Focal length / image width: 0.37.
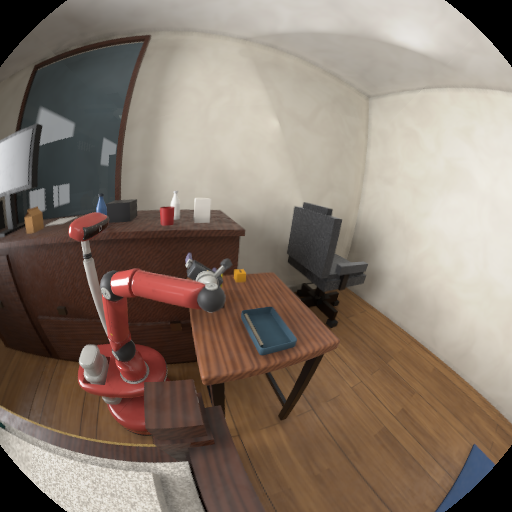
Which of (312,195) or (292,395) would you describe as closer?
(292,395)

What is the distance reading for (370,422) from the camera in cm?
79.9

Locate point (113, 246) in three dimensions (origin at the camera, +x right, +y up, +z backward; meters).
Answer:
(-0.735, 0.049, -0.799)

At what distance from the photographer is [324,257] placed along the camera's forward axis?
150.8 centimetres

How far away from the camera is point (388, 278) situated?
2.03 m

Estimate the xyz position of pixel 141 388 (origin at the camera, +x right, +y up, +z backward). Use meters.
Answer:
(-0.540, -0.624, -0.637)

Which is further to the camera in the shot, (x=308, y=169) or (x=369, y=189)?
(x=369, y=189)

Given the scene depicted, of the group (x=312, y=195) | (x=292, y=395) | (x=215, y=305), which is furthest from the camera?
(x=312, y=195)

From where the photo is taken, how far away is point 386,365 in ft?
4.23

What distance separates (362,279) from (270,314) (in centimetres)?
148.1

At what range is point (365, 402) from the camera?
96.9cm

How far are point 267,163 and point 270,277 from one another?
4.166 feet

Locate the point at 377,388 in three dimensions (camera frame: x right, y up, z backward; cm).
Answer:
(98.6, -107.5, -107.1)

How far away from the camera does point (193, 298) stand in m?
0.46

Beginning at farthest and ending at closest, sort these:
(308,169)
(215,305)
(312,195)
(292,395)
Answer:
(312,195), (308,169), (292,395), (215,305)

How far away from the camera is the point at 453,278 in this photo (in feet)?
3.94

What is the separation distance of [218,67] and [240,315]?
212.4 cm

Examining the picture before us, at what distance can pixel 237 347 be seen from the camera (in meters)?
0.56

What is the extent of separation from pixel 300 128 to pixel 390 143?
4.127 ft

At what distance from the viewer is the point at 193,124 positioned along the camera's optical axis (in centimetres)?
137.7

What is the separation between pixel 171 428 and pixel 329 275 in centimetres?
159.2

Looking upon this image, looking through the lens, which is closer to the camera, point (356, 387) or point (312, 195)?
point (356, 387)

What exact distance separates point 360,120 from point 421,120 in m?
0.89
